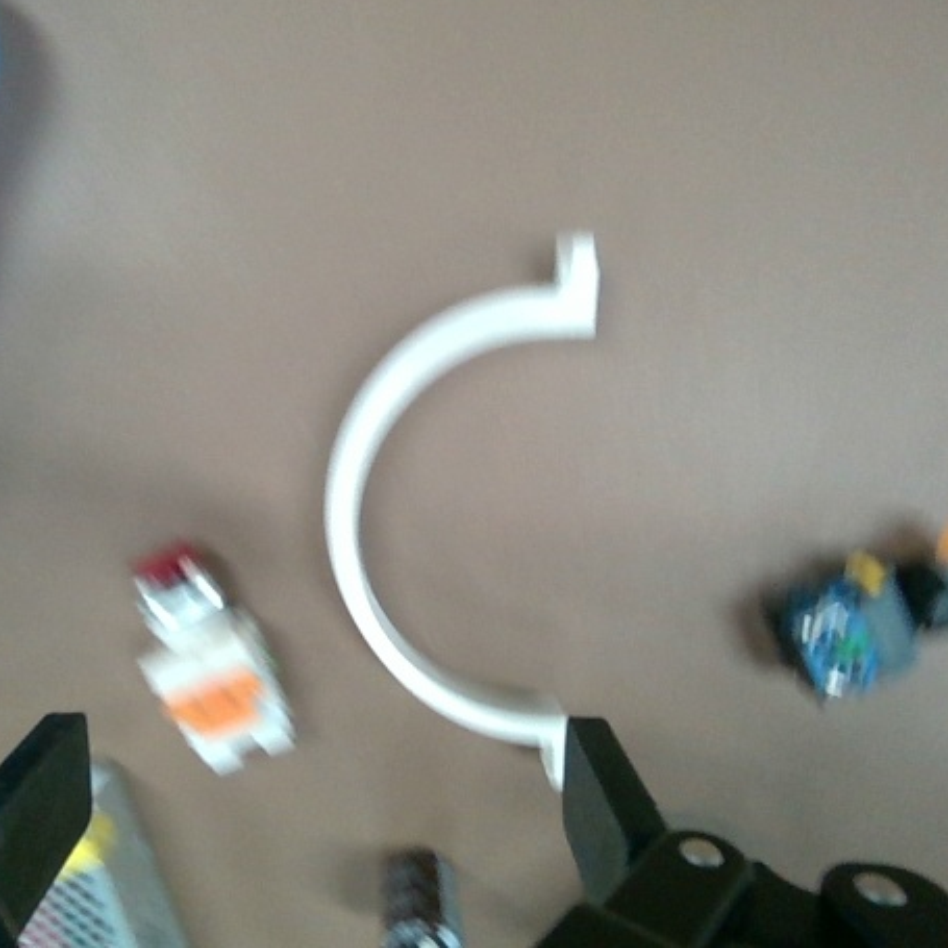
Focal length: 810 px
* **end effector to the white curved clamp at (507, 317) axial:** 0.125 metres
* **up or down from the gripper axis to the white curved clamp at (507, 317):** up
